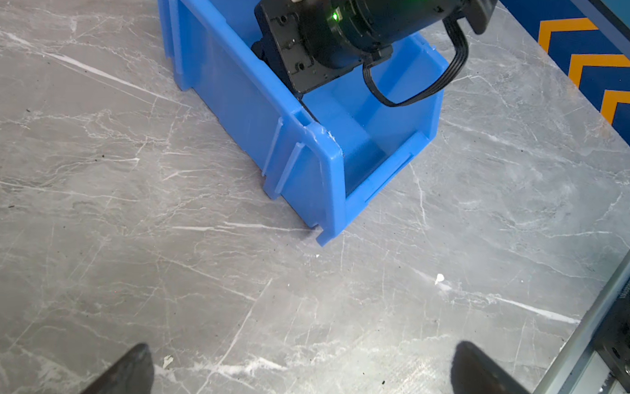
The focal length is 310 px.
<question>Quick one: depth of the point at x=252, y=214? No need to be exact.</question>
<answer>27 cm</answer>
<question>distance camera the point at x=73, y=31
No need to be exact.</question>
<answer>29 cm</answer>
<question>How far away does the point at x=523, y=292 sit from the point where this was shot? No need to be exact.</question>
<answer>33 cm</answer>
<question>Please tell me the depth of the point at x=418, y=252 as seen from the camera. No need to be exact.</question>
<answer>31 cm</answer>
<question>30 cm: is the point at x=269, y=382 farther than that from the camera?</question>
<answer>no</answer>
<question>Check: the point at x=76, y=312 nearer than 50 cm to camera?</question>
<answer>yes</answer>
